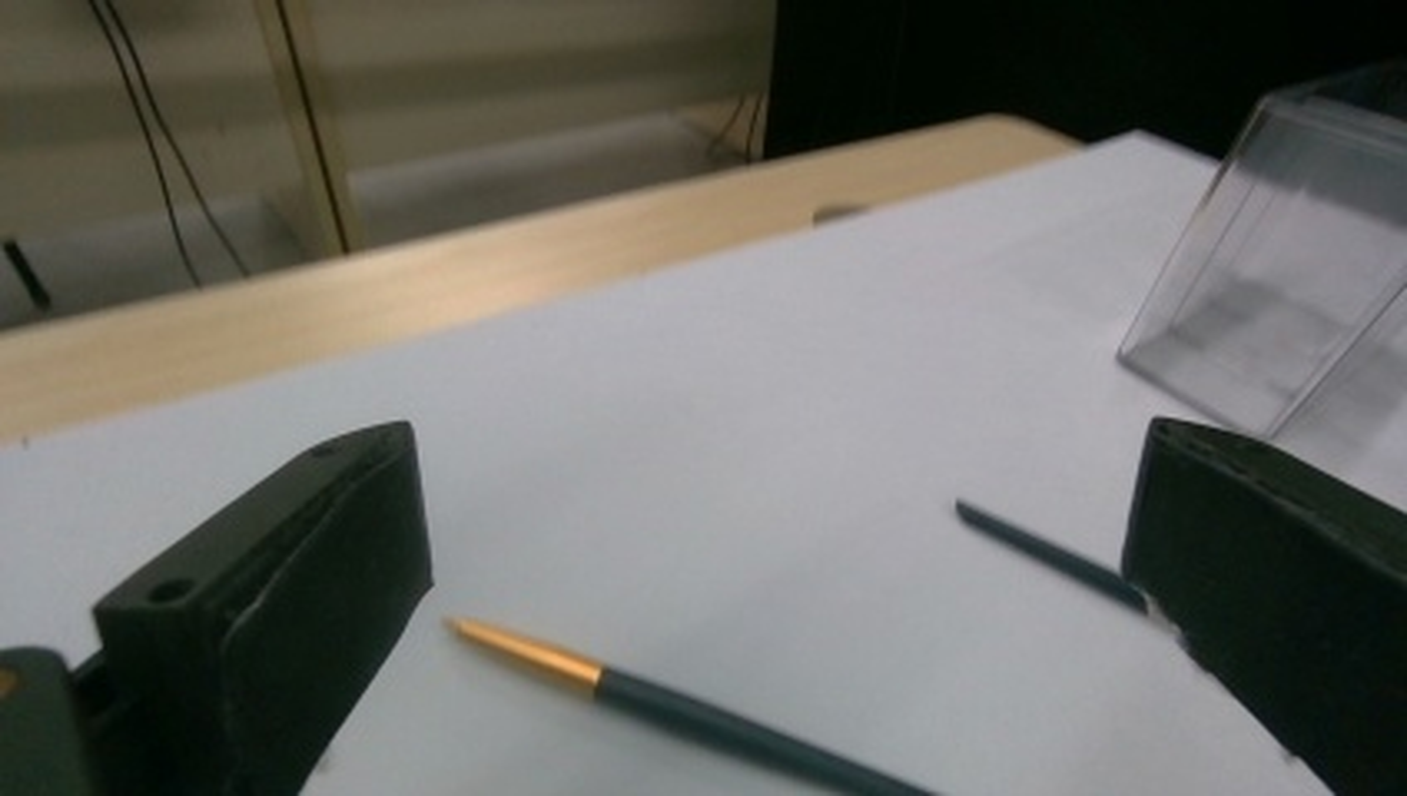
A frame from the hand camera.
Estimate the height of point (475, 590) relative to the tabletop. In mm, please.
0
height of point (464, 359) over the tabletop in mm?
0
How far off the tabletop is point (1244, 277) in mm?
50
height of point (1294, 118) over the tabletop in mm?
99
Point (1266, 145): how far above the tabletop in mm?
90
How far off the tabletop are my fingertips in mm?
80
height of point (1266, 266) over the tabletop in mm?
56
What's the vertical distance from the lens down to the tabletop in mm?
159
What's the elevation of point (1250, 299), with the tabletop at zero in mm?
44
